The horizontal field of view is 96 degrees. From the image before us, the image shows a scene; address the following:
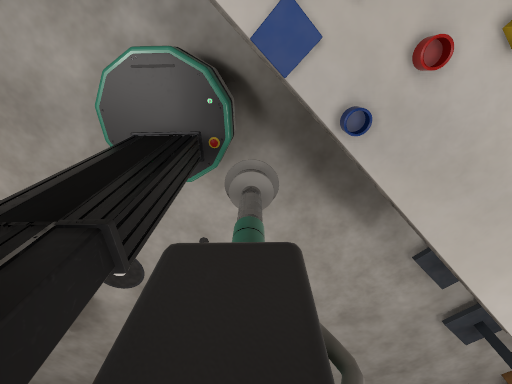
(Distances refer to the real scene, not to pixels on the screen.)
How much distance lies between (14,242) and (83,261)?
0.114 m

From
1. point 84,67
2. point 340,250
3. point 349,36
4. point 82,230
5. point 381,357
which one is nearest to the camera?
point 82,230

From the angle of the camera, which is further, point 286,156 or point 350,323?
point 350,323

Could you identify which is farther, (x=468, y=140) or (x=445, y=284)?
(x=445, y=284)

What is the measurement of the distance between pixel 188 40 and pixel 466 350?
10.530 ft

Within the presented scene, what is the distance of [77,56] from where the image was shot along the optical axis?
41.76 inches

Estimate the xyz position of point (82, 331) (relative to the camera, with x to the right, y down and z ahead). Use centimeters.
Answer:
(-149.1, 119.9, 198.5)

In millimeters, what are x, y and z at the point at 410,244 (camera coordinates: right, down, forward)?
(1029, 350, 1538)

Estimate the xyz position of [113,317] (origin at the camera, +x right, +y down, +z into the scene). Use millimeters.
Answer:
(-1171, 1031, 1898)

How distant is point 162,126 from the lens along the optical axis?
95.5cm

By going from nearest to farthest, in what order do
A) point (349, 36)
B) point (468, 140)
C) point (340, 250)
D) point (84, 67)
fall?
point (349, 36)
point (468, 140)
point (84, 67)
point (340, 250)

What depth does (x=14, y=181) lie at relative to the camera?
1.348 m

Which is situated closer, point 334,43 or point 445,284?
point 334,43

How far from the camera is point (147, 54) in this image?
2.754 ft

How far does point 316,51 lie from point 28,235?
571mm

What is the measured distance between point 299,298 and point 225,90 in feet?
3.428

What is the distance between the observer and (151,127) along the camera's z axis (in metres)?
0.957

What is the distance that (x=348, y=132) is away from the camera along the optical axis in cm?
45.1

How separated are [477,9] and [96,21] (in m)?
1.301

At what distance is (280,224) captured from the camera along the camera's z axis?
147.3 centimetres

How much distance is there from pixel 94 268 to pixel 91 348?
2.491 metres

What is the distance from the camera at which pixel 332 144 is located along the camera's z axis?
123.8 cm

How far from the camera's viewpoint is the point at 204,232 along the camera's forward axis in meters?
1.505
